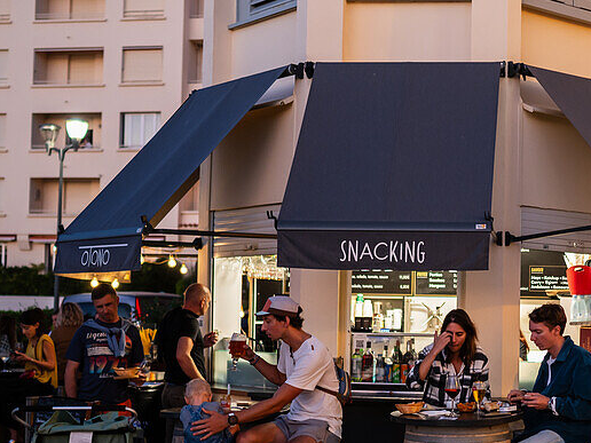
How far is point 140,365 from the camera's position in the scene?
28.2 feet

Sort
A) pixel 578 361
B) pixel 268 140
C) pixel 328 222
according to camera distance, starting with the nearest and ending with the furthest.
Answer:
pixel 578 361 < pixel 328 222 < pixel 268 140

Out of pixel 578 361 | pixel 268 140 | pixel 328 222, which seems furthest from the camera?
pixel 268 140

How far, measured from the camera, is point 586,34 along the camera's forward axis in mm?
9865

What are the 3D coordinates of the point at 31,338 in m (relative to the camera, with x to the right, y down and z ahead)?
(-3.00, 1.35, 13.02)

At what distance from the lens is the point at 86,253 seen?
8925mm

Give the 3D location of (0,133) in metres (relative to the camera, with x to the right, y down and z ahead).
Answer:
(-10.74, -3.20, 42.39)

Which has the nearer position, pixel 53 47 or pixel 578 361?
pixel 578 361

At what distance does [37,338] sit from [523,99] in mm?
6120

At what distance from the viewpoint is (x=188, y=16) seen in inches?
1578

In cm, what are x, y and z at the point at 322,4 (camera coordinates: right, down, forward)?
(24, -185, 954)

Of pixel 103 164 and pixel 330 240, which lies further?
pixel 103 164

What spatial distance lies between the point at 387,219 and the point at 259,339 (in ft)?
6.76

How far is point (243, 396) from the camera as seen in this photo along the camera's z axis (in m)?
8.96

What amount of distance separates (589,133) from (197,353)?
3.74m

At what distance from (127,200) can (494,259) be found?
3.01 metres

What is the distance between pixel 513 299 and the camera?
8.89m

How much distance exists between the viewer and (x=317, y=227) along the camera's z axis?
800 cm

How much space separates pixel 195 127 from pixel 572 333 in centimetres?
374

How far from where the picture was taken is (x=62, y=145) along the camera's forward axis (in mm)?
42163

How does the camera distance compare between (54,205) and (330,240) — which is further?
(54,205)

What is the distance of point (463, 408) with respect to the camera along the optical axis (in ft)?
21.9

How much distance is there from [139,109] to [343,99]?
106 feet
